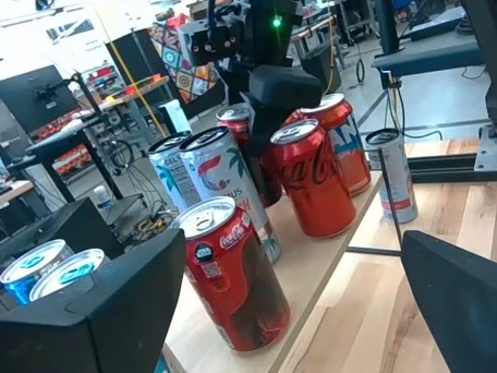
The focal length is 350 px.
Looking down the gripper's axis, the fingertips are behind the blue-and-silver can near (39, 261) by 14.5 centimetres.
The side-to-side move that centers the gripper on the blue-and-silver can near (39, 261) is 18.9 centimetres to the left.
The red canned beverage near (229, 271) is located 15.7 centimetres from the end effector's fingertips.
The sideways correction needed to align the end effector with the red Coca-Cola can near (304, 158) is 3.1 centimetres to the right.
For the fingertips to be even with the red Coca-Cola can near (304, 158), the arm must advance 24.1 centimetres.
